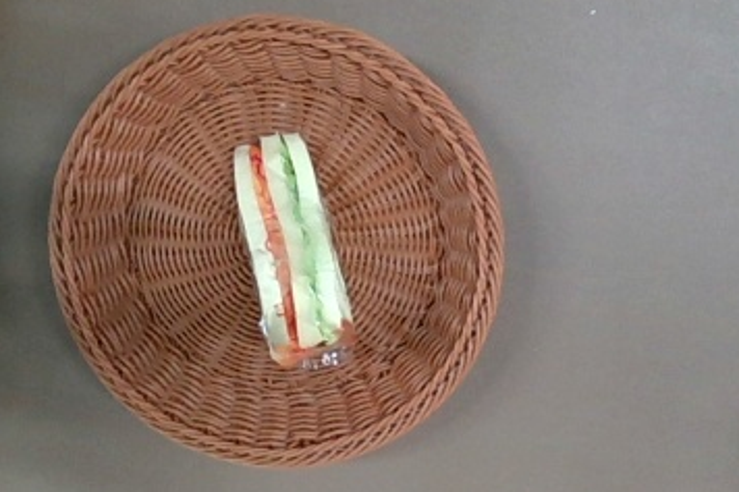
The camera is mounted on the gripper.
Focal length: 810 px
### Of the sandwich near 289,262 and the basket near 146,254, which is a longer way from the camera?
The basket

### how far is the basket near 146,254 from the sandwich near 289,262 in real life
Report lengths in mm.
145 millimeters

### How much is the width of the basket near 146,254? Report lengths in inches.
11.5 inches

